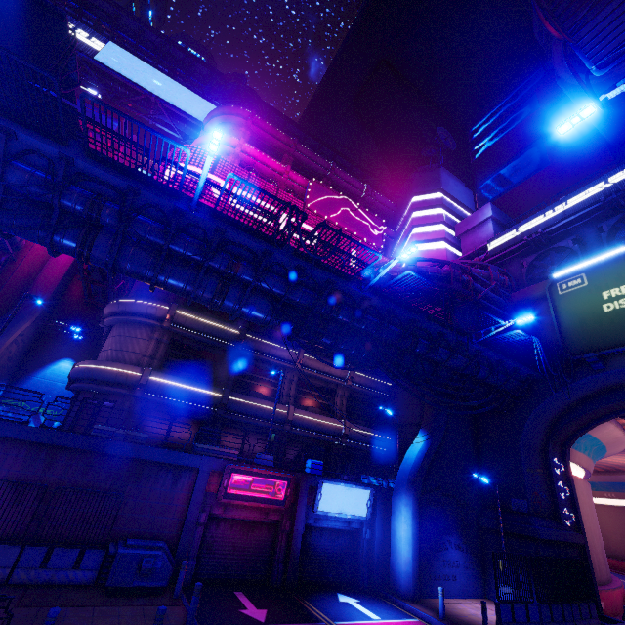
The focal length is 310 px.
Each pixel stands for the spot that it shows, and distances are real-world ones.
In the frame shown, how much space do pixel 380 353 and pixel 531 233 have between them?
1844 centimetres

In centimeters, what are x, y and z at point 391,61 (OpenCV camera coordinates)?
(1321, -4227, 5253)

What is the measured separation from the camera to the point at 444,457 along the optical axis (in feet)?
65.6

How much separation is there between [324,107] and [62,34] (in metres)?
58.0

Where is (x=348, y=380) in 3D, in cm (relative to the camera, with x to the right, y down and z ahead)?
(305, 582, 2678)

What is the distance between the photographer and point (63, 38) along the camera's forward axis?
40.5 feet

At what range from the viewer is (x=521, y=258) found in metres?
27.3

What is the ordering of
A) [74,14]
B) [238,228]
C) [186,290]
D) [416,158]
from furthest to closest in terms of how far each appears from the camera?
[416,158], [74,14], [186,290], [238,228]

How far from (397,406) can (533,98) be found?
44.4 m

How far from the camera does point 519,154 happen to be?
1563 inches

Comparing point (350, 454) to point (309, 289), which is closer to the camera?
point (309, 289)

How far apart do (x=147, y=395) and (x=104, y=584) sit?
993 centimetres

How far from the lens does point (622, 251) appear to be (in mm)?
17750

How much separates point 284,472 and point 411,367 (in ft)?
28.3

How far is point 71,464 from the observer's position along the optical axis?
1245 cm

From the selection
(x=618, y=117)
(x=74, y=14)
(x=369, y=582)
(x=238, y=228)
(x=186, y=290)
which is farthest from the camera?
(x=74, y=14)

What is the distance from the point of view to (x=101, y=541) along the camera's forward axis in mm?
11781

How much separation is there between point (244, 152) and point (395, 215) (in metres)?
19.5

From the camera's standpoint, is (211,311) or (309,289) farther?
(211,311)

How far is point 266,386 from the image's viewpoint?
24094mm

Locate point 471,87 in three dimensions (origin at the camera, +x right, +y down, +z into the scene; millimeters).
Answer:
(27501, -39009, 54156)

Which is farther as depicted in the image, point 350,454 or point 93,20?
point 93,20

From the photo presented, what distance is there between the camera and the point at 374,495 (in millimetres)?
18344
